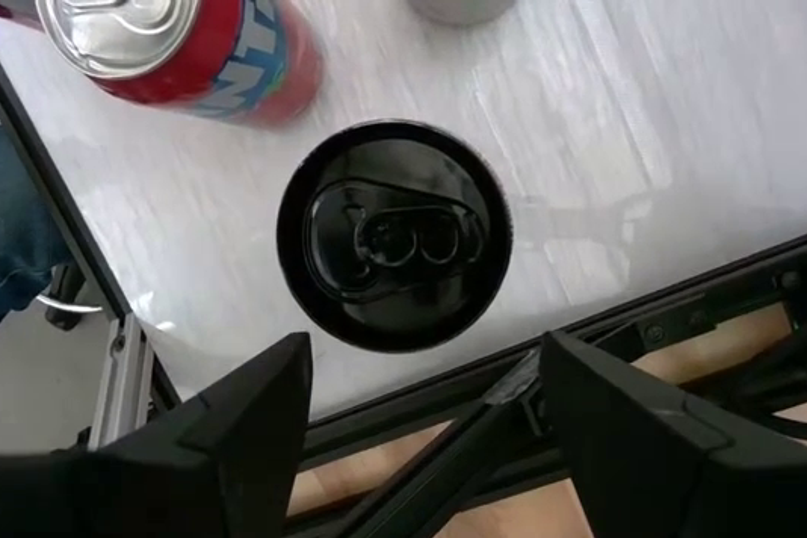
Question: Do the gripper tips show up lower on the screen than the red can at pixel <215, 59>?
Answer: Yes.

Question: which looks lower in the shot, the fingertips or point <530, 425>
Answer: Point <530, 425>.

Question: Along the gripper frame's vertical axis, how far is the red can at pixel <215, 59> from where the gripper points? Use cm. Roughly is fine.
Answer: 6 cm up.

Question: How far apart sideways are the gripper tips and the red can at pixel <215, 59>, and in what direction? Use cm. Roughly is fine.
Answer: 7 cm left.

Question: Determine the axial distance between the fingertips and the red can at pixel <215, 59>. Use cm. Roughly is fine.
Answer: ~7 cm.

